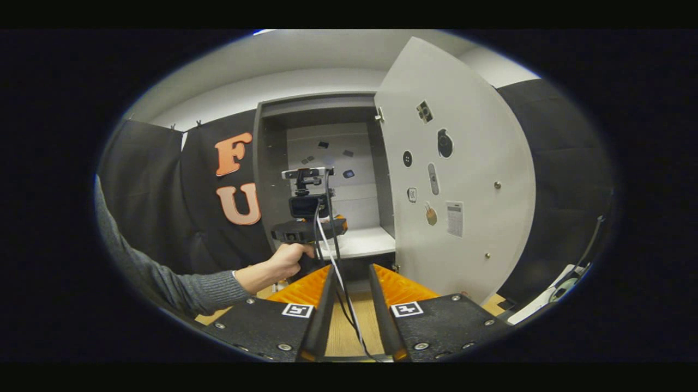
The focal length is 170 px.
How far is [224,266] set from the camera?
2.503ft

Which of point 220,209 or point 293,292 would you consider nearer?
point 293,292

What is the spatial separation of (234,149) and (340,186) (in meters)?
0.68

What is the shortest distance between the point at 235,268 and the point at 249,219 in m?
0.42

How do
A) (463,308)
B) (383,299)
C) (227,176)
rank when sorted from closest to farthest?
(463,308) < (383,299) < (227,176)

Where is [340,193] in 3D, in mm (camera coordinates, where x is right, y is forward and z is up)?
(-48, 835, 89)

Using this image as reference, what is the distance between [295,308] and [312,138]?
0.86 m

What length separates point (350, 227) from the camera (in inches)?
34.21

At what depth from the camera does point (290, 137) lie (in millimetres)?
740

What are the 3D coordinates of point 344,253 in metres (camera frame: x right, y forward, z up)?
(-0.016, 0.561, -0.176)

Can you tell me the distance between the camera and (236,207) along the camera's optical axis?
0.78 meters

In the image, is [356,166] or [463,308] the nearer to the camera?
[463,308]

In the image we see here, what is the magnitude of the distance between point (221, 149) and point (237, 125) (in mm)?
189

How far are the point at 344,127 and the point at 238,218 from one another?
2.737 feet

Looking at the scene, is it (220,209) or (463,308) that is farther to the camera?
(220,209)

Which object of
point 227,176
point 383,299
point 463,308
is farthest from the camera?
point 227,176

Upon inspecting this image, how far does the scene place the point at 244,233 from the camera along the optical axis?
0.83 metres

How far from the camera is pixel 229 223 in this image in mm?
780

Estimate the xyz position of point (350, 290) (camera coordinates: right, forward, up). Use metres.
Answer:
(0.006, 0.620, -0.392)

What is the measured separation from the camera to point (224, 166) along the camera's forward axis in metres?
0.70

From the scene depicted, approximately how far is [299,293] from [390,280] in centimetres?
6.9

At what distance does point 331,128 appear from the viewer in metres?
0.77

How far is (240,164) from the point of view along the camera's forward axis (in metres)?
0.73
